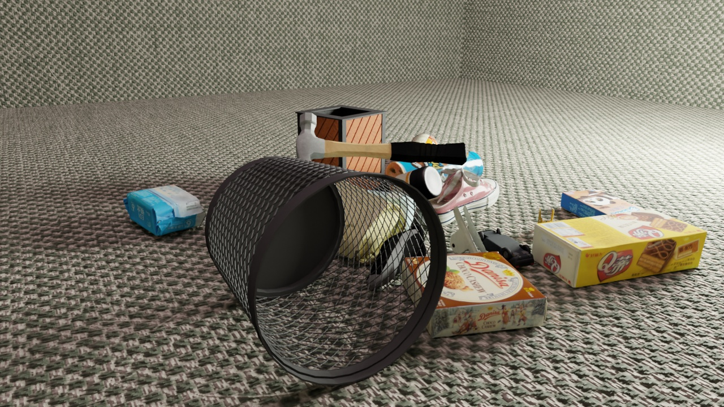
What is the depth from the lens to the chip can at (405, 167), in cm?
113.7
